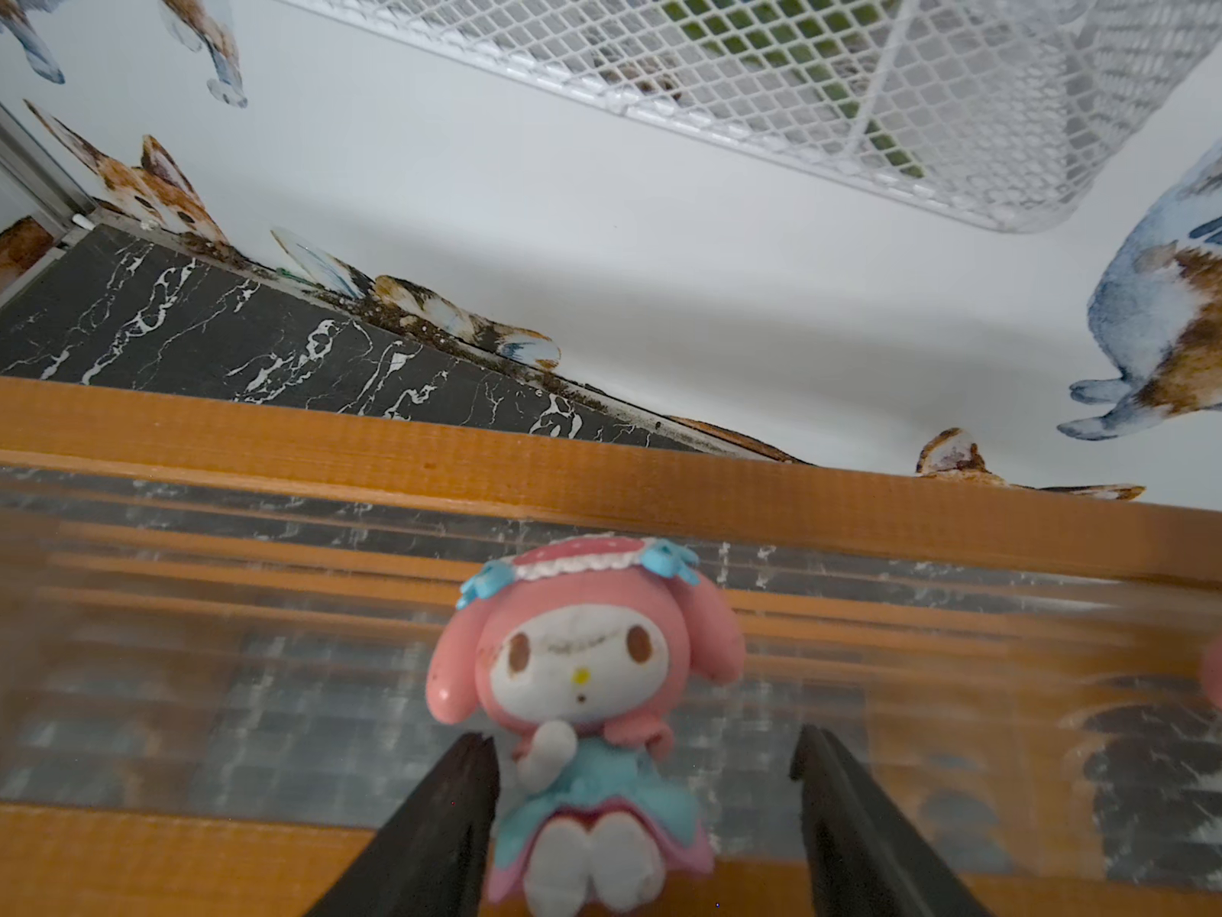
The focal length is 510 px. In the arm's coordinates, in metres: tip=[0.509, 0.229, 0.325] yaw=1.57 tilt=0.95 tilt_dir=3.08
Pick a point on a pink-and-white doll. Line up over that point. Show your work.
Pink-and-white doll: pixel (583, 682)
Where the gripper would land: (652, 757)
Error right in the picture ≈ -0.013 m
Error up in the picture ≈ 0.010 m
Picture right, in the arm's axes = (cos(yaw), sin(yaw)) = (cos(1.57), sin(1.57)) = (0.001, 1.000)
Picture up, in the arm's axes = (-sin(yaw), cos(yaw)) = (-1.000, 0.001)
Move = error right * picture right + error up * picture up = -0.013 * (0.001, 1.000) + 0.010 * (-1.000, 0.001) = (-0.010, -0.013) m
New position = tip + move = (0.509, 0.229) + (-0.010, -0.013) = (0.499, 0.216) m
Length of the move = sqrt((-0.010)^2 + (-0.013)^2) = 0.016 m
Lined up already (within 0.02 m)? 0.016 < 0.02, so yes
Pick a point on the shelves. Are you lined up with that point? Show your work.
Shelves: pixel (652, 484)
Where the gripper would land: (652, 757)
Error right in the picture ≈ 0.001 m
Error up in the picture ≈ 0.059 m
Picture right, in the arm's axes = (cos(yaw), sin(yaw)) = (cos(1.57), sin(1.57)) = (0.001, 1.000)
Picture up, in the arm's axes = (-sin(yaw), cos(yaw)) = (-1.000, 0.001)
Move = error right * picture right + error up * picture up = 0.001 * (0.001, 1.000) + 0.059 * (-1.000, 0.001) = (-0.059, 0.001) m
New position = tip + move = (0.509, 0.229) + (-0.059, 0.001) = (0.450, 0.230) m
Length of the move = sqrt((-0.059)^2 + 0.001^2) = 0.059 m
Lined up (within 0.02 m)? 0.059 >= 0.02, so no
